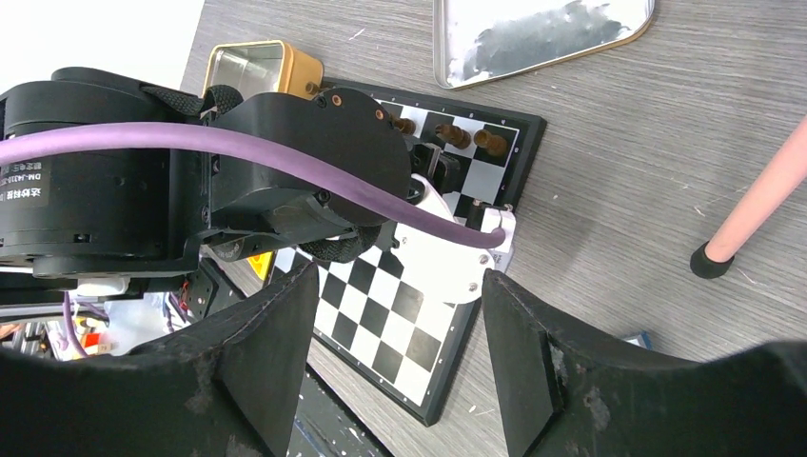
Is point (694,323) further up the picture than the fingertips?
No.
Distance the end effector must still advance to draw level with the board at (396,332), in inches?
The board at (396,332) is 3.6 inches ahead.
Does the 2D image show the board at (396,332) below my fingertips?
Yes.
